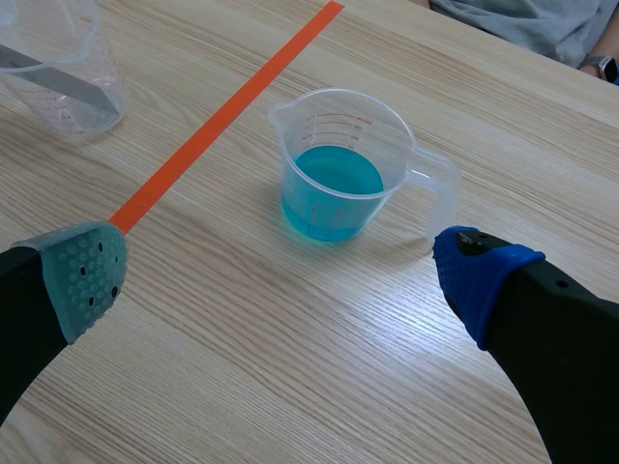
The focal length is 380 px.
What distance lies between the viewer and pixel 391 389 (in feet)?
0.852

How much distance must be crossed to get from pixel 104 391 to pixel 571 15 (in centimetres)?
85.6

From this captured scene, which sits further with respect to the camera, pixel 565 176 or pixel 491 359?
pixel 565 176

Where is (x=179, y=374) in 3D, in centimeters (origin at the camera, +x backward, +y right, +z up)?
(-25.2, -9.1, -9.7)

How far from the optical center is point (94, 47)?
270 mm

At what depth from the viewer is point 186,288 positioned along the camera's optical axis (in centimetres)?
27.9

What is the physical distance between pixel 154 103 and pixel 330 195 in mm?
232

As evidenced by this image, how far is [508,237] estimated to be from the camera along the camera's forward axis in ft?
1.072

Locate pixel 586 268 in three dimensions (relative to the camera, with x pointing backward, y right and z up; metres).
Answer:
(-0.319, 0.231, -0.033)

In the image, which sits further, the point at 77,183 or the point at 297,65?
the point at 297,65

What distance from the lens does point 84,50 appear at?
0.262 metres

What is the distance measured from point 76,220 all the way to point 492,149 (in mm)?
379

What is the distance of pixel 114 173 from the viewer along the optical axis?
31.9 centimetres

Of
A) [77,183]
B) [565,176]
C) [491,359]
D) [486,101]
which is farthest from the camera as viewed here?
[486,101]

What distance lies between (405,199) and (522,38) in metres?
0.507

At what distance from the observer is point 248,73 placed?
390 millimetres

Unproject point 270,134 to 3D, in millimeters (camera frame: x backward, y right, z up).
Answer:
(-355, -42, 89)

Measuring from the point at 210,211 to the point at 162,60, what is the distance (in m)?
0.191

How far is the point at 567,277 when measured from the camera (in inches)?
3.03

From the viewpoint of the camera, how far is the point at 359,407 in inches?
9.95

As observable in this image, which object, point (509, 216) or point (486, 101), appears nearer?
point (509, 216)

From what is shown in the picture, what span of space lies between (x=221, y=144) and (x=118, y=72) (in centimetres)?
10.5

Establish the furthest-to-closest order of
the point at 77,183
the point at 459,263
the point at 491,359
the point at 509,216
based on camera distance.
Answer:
the point at 509,216 → the point at 77,183 → the point at 491,359 → the point at 459,263
